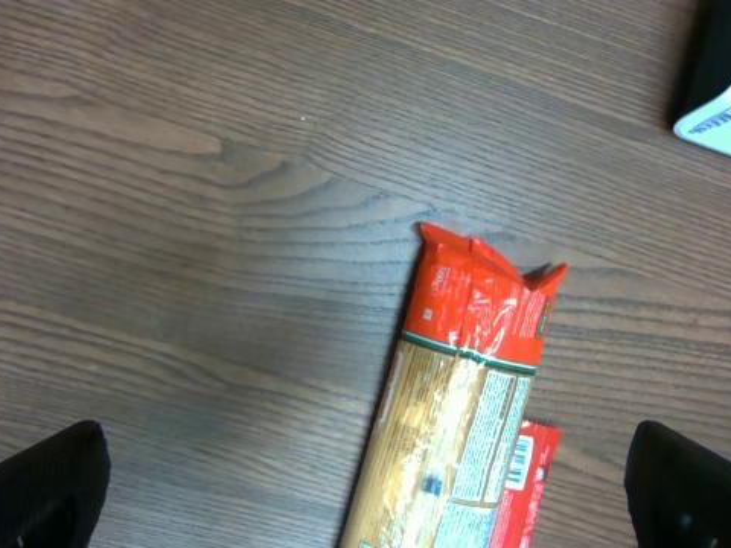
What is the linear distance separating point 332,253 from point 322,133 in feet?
0.235

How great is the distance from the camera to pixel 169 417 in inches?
11.24

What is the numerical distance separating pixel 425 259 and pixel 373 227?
0.038 metres

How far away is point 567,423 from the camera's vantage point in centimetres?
32.0

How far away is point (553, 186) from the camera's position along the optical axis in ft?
1.033

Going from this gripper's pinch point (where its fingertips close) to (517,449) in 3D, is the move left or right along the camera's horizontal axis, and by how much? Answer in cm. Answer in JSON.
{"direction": "right", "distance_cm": 9.3}

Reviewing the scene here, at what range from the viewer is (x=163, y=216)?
0.282 m

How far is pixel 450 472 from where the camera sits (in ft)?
0.898

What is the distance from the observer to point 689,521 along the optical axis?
74 mm

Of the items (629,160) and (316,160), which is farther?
(629,160)

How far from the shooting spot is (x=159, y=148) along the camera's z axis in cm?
28.1

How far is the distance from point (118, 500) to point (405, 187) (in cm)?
24.9

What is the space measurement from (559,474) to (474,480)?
8.0 centimetres

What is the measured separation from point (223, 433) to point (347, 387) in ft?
0.256

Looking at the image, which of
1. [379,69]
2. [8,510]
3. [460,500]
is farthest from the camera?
[379,69]

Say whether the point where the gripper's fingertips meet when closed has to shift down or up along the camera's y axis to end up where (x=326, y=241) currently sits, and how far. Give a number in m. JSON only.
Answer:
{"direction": "up", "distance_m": 0.053}

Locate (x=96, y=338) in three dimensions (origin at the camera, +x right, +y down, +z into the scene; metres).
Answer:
(-0.153, 0.037, 0.279)

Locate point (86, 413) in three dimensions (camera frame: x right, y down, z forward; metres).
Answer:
(-0.160, 0.080, 0.279)

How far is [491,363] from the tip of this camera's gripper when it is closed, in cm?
18.9

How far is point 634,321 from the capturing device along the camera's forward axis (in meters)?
0.325

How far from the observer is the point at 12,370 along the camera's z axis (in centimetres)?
27.3

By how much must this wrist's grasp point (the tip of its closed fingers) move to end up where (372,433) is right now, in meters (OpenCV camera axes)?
(0.006, 0.060, 0.197)

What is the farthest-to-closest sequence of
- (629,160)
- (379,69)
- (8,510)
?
(629,160) > (379,69) > (8,510)

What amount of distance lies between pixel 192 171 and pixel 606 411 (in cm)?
30.1

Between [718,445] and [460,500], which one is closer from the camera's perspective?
[460,500]

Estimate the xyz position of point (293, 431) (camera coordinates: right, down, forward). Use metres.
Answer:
(-0.044, 0.094, 0.296)

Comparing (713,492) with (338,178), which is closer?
(713,492)
